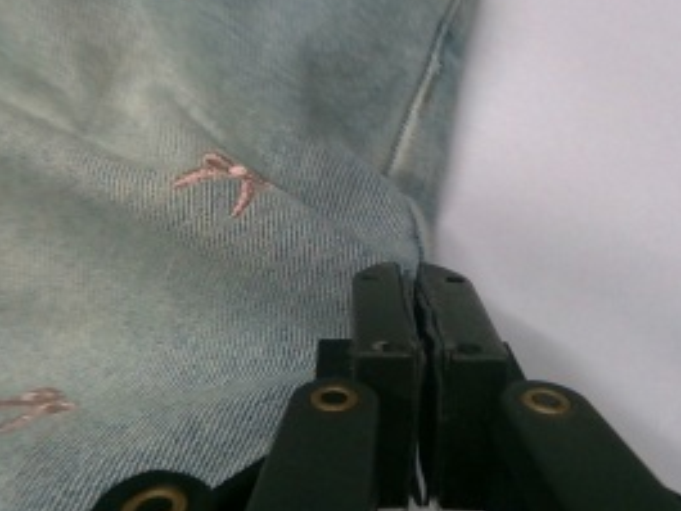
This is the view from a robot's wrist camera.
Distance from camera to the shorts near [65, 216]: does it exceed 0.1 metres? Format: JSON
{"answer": true}
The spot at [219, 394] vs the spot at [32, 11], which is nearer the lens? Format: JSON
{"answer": "spot at [219, 394]"}
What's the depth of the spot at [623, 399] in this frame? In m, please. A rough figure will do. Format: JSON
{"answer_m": 0.12}
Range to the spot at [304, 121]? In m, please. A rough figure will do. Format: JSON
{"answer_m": 0.16}
